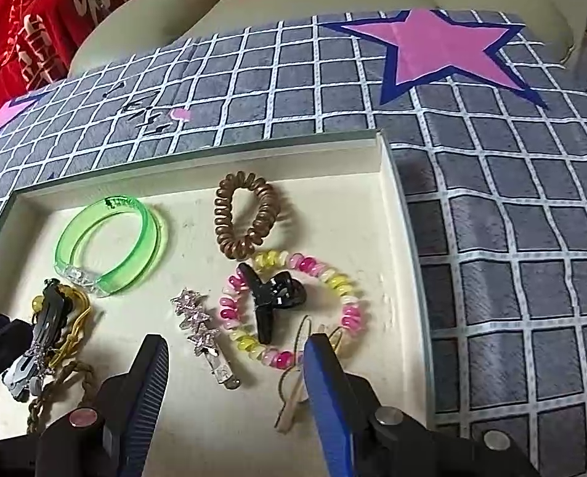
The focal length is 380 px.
Find the cream tray and give the pixel.
(404,260)
I'd like to know the distance between the spot at (104,113) and the spot at (95,54). No need to be exact.
40 cm
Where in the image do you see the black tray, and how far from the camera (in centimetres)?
not in the image
Locate the can with one point.
not found
